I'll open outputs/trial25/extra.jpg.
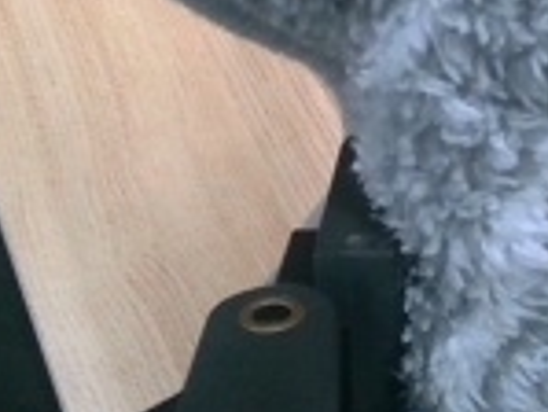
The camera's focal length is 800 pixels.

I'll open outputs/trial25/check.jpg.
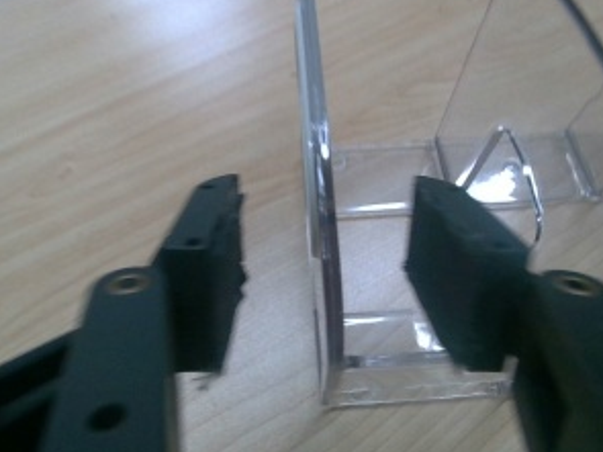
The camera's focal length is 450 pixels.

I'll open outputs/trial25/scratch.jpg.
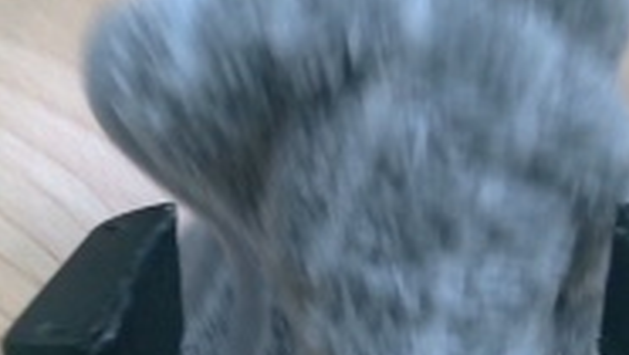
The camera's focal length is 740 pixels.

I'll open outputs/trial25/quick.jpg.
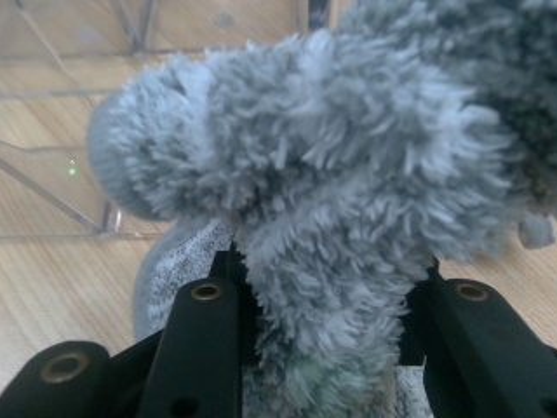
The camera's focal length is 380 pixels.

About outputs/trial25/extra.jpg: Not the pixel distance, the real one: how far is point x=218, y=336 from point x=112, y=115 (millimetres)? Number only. 154
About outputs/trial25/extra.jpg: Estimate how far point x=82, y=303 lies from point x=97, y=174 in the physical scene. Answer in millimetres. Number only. 33
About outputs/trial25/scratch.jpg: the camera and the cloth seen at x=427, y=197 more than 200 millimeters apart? no
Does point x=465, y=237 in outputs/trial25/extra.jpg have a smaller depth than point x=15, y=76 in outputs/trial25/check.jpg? yes
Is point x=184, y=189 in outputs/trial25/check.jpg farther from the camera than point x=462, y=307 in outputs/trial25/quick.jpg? yes
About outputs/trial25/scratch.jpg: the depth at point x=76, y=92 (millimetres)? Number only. 190
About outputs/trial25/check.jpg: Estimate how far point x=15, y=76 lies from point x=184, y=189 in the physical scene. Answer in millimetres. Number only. 163
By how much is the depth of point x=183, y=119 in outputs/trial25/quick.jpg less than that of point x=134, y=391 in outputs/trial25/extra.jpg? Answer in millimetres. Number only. 122
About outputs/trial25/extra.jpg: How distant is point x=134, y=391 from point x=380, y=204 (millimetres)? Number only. 121
